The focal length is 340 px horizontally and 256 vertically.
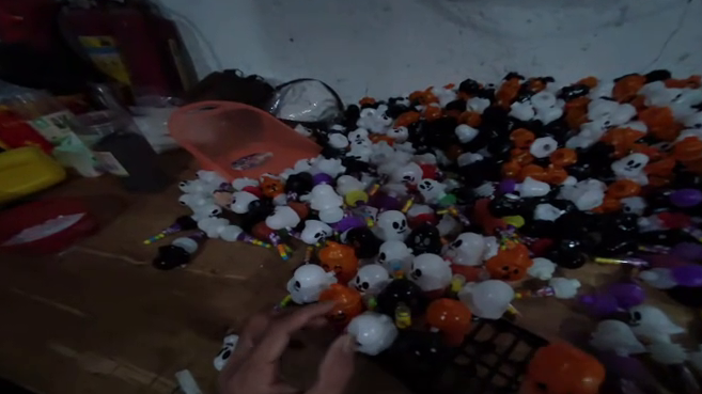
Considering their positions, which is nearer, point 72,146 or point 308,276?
point 308,276

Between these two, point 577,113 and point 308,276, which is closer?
point 308,276

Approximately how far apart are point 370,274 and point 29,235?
562 mm

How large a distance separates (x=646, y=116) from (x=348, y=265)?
1.823 ft

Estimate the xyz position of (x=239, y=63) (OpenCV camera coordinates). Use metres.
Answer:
(-0.299, -0.473, 1.004)

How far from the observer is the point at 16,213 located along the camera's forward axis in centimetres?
59.3

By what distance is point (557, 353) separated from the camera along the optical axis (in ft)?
0.529

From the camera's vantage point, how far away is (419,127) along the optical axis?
67.1 centimetres

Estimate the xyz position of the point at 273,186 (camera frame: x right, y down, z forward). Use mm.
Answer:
(-116, -19, 526)

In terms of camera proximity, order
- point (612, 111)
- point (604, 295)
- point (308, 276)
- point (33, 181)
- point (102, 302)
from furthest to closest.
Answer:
1. point (33, 181)
2. point (612, 111)
3. point (102, 302)
4. point (604, 295)
5. point (308, 276)

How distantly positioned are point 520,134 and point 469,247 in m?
0.355

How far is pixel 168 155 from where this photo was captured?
77.7cm

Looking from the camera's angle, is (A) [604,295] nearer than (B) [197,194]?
Yes

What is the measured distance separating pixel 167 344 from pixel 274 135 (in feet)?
1.900

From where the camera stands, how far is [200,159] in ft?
2.141

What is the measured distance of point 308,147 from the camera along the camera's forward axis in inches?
29.93

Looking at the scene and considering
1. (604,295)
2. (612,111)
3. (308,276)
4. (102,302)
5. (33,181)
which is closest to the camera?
(308,276)

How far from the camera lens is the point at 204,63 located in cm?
106.6

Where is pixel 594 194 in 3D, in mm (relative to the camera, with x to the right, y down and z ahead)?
(331, -5, 446)

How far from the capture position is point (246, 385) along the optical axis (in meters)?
0.176

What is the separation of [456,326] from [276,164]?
2.037 ft

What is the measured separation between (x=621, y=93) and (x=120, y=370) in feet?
2.773

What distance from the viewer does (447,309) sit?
0.758 feet
